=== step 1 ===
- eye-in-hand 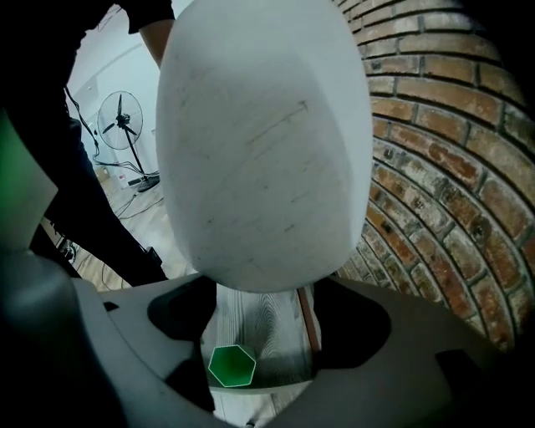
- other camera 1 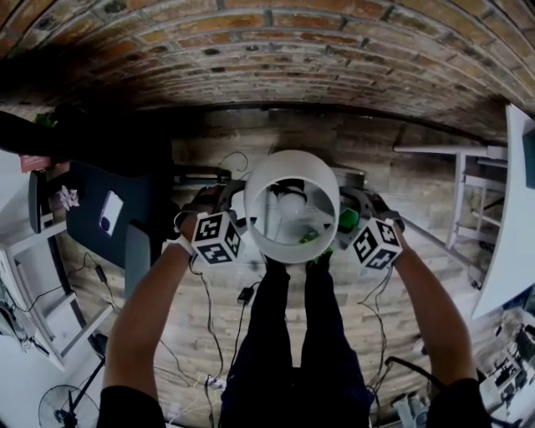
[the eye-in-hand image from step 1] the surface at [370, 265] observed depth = 13.1 inches
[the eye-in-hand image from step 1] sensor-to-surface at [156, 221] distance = 38.4 inches
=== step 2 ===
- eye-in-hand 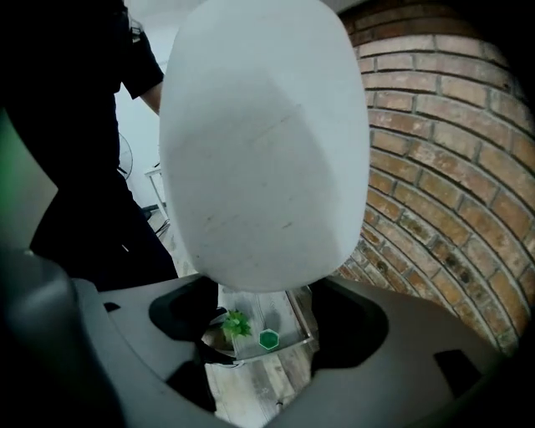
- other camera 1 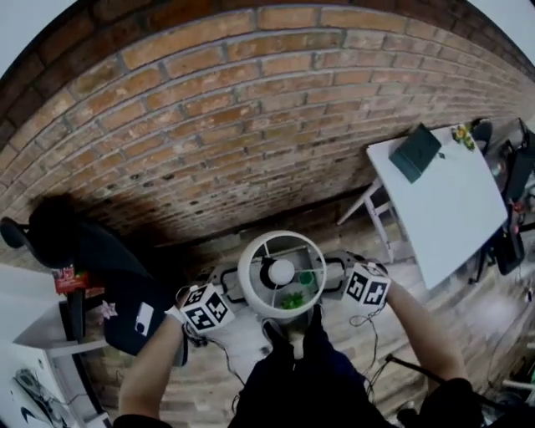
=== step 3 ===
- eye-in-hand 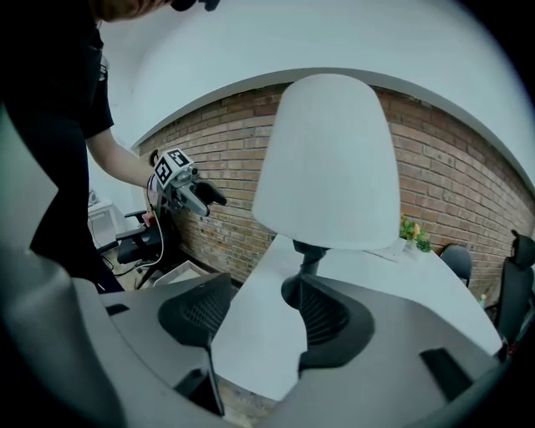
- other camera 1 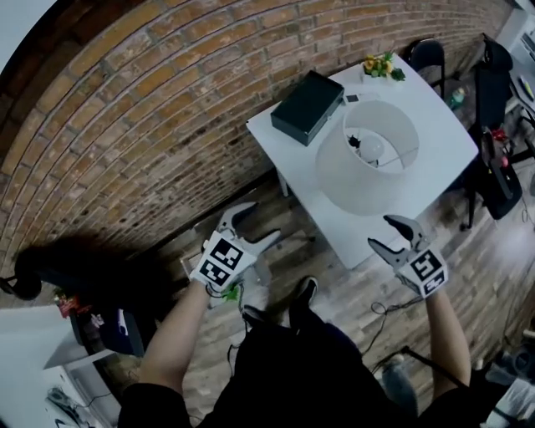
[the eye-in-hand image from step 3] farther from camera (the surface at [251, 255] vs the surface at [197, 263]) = the surface at [197, 263]
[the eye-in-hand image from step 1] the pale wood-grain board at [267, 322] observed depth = 8.8 inches
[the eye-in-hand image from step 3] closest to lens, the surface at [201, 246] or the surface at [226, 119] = the surface at [226, 119]
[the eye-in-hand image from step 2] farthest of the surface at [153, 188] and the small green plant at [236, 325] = the surface at [153, 188]
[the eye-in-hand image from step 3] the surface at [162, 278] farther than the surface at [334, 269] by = 11.0 inches
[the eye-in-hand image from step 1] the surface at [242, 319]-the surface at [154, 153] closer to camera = the surface at [242, 319]
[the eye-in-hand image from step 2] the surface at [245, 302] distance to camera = 19.7 inches
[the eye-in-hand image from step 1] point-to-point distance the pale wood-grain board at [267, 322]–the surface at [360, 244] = 15.0 inches
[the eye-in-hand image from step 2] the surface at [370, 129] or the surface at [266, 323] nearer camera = the surface at [370, 129]
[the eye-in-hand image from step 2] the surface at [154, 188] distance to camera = 47.3 inches
